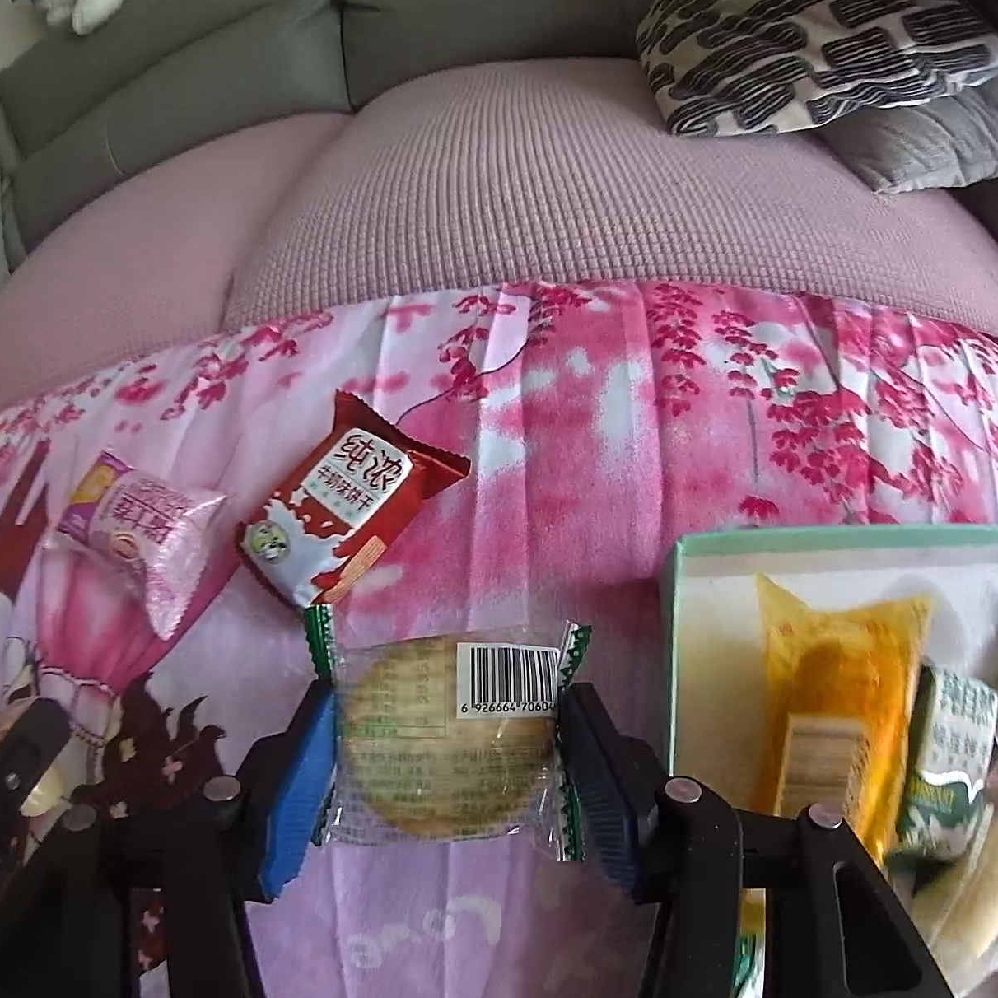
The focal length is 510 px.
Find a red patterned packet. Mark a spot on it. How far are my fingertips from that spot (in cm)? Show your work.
Where the fingertips would meet: pixel (450, 699), depth ≈ 12.9 cm
Red patterned packet: pixel (347, 501), depth ≈ 17.3 cm
Ahead = object depth - fingertip depth = 17.3 - 12.9 = 4.4 cm
Right of the fingertips ≈ -3.6 cm
Down from the fingertips ≈ -5.7 cm
Total distance = √(ahead² + right² + down²) = √(4.4² + (-3.6)² + (-5.7)²) = 8.1 cm
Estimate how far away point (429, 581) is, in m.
0.178
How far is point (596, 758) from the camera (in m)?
0.089
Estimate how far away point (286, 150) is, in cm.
46.0
